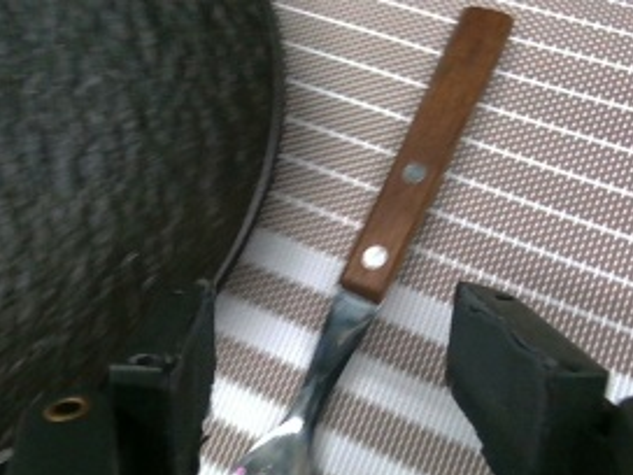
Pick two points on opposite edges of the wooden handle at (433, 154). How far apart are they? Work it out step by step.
Actual size ≈ 1.4 cm
Endpoints: (404, 142), (449, 162)
Apparent size = √((449 − 404)² + (162 − 142)²) = 49 px
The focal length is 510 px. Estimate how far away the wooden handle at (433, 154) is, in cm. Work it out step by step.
Depth = focal length × actual size / apparent size = 510 × 1.4 / 49 = 14.6 cm
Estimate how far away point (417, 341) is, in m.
0.144
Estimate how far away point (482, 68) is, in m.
0.154
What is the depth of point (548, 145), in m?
0.154
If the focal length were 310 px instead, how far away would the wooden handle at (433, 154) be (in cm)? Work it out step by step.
Depth = focal length × actual size / apparent size = 310 × 1.4 / 49 = 8.9 cm
